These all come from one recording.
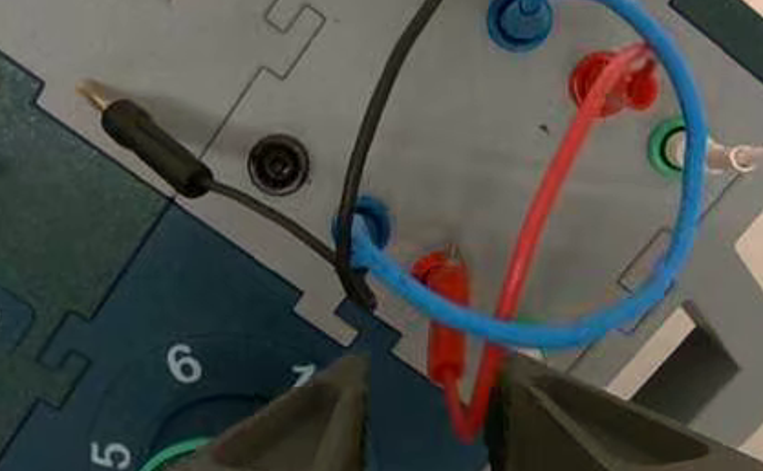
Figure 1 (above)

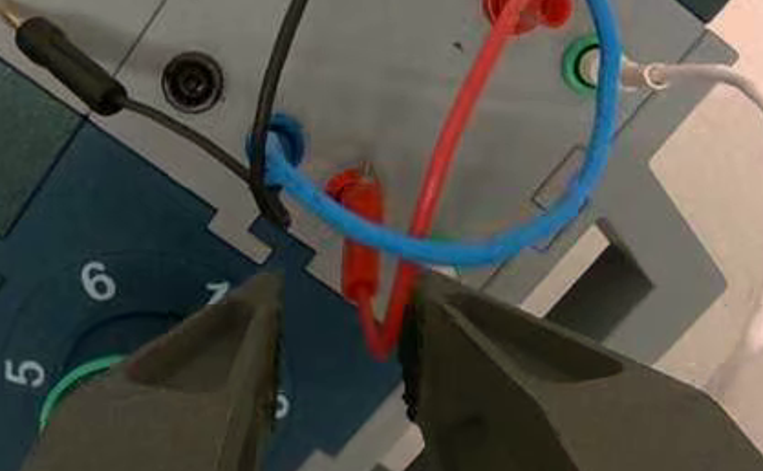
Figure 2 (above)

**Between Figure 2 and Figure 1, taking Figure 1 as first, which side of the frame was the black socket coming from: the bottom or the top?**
The bottom.

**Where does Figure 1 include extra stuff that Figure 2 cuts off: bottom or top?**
Top.

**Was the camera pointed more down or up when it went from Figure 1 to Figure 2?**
Down.

